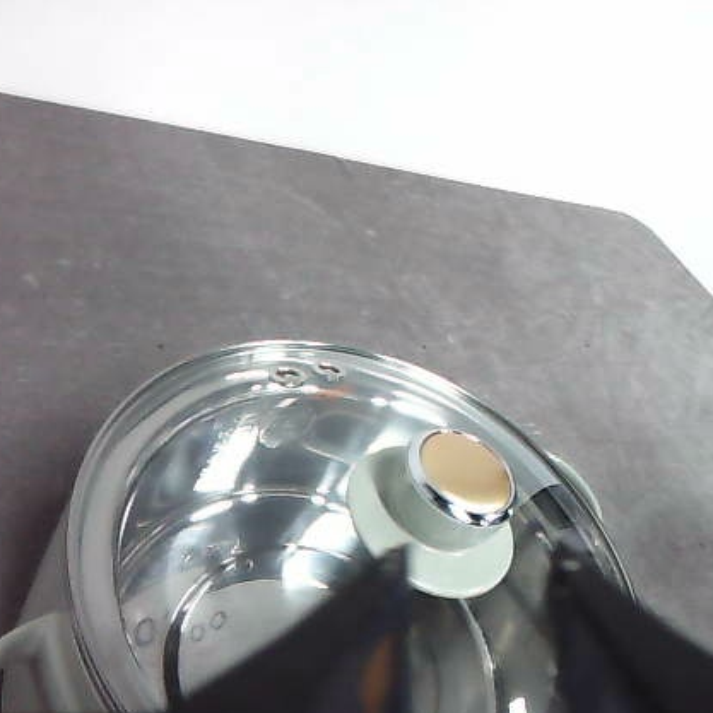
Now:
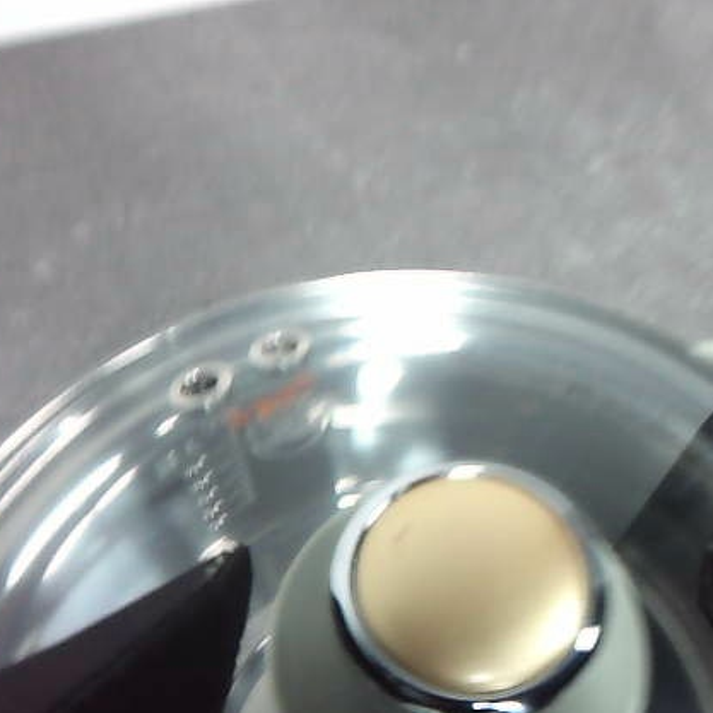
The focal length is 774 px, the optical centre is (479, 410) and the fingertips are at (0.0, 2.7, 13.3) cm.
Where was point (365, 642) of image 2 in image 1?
[426, 480]
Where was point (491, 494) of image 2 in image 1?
[476, 448]
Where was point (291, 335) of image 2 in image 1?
[335, 365]
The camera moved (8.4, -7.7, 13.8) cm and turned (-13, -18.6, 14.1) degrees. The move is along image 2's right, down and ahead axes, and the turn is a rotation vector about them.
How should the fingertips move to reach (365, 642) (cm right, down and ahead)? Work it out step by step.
In image 1: (426, 480)
Lens distortion: small
With the camera's turn undone = (426, 480) rotated by (13, 18.6, -14.1) degrees = (678, 282)
Parallax in y = 282 − 642 = -360 px
Pixels from centre = 282 − 410 = -128 px
Depth = (focal length × move down − pixels from centre × move ahead) / parallax = (774 × (-7.7) − (-128) × 13.8) / (-360) = (-5959.8 − (-1766.4)) / (-360) = -4193.4 / (-360) = 11.6 cm
Right of the camera = (x − centre x) × depth / focal length = (365 − 479) × 11.6 / 774 = -1.7 cm
Down from the camera = (y − centre y) × depth / focal length = (642 − 410) × 11.6 / 774 = 3.5 cm
From the fingertips = (right, down, depth) − fingertips = (-1.7, 3.5, 11.6) − (0.0, 2.7, 13.3) = (-1.7, 0.8, -1.7) cm
Between the fingers? yes
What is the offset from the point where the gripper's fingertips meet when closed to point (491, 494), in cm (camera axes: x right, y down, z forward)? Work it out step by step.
In image 1: (476, 448)
Lens distortion: small
With the camera's turn undone = (476, 448) rotated by (13, 18.6, -14.1) degrees = (724, 235)
Parallax in y = 235 − 494 = -259 px
Pixels from centre = 235 − 410 = -175 px
Depth = (focal length × move down − pixels from centre × move ahead) / parallax = (774 × (-7.7) − (-175) × 13.8) / (-259) = (-5959.8 − (-2415)) / (-259) = -3544.8 / (-259) = 13.7 cm
Right of the camera = (x − centre x) × depth / focal length = (491 − 479) × 13.7 / 774 = 0.2 cm
Down from the camera = (y − centre y) × depth / focal length = (494 − 410) × 13.7 / 774 = 1.5 cm
From the fingertips = (right, down, depth) − fingertips = (0.2, 1.5, 13.7) − (0.0, 2.7, 13.3) = (0.2, -1.2, 0.4) cm
Between the fingers? maybe
